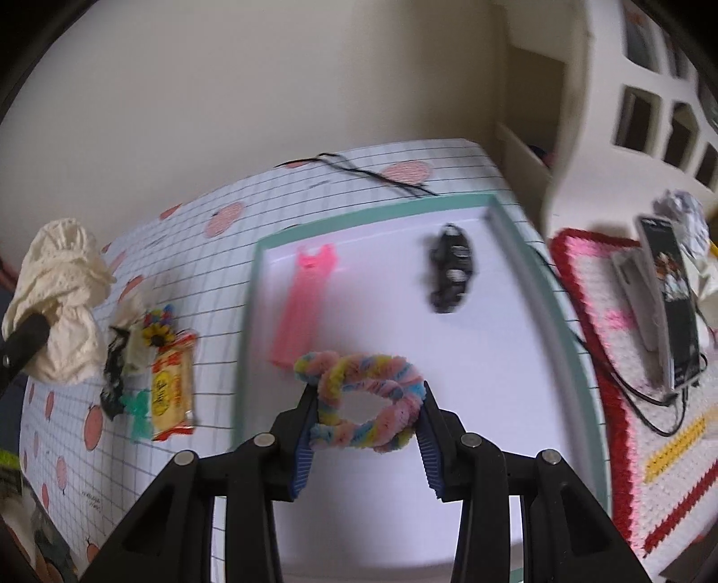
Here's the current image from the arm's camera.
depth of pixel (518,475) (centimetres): 6
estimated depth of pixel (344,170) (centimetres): 34
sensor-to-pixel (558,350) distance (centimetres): 16
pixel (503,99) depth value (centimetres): 31
